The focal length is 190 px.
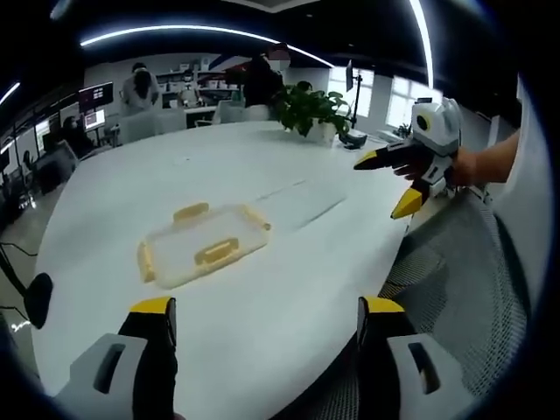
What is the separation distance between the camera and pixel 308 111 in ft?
2.372

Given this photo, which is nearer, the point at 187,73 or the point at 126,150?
the point at 126,150

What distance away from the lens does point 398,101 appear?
3545 millimetres

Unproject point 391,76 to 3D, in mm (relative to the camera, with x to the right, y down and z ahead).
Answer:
(3200, -3758, 3318)

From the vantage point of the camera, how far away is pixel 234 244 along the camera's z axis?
22.5cm

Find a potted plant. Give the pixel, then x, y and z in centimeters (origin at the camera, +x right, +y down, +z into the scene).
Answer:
(306,109), at (13.5, -44.9, 71.8)

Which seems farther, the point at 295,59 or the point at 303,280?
the point at 295,59

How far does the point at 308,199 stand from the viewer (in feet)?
1.252

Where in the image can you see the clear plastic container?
(203, 245)

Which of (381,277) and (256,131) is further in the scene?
(256,131)

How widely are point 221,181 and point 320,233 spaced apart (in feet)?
0.826

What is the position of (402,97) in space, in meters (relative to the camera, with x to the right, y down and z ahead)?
(3.458, -3.126, 3.421)

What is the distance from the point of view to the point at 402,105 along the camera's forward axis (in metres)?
3.530

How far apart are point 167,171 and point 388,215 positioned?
57.4cm

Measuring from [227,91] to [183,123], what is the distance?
11.678ft

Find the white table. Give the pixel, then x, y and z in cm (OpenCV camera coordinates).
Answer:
(262, 332), at (-1.3, 12.1, 15.8)

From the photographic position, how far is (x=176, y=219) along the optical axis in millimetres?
251

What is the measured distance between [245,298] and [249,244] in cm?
8.6

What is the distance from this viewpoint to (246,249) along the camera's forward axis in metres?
0.250

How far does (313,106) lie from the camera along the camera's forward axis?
0.711m
